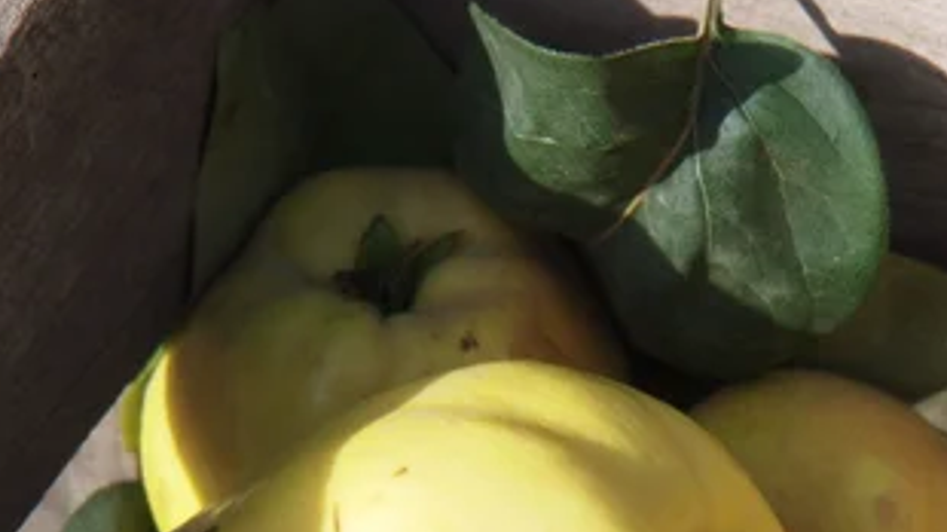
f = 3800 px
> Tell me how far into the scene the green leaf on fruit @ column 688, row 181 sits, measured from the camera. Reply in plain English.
The green leaf on fruit @ column 688, row 181 sits about 57.0 cm away.
